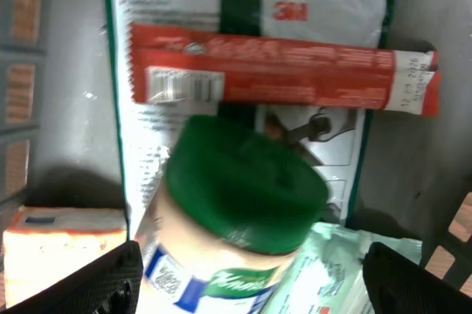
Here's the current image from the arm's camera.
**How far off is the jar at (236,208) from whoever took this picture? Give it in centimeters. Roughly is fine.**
Estimated at 9 cm.

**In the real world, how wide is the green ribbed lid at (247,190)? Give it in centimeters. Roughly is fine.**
About 6 cm.

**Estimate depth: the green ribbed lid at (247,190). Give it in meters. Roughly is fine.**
The camera is 0.09 m from the green ribbed lid at (247,190).

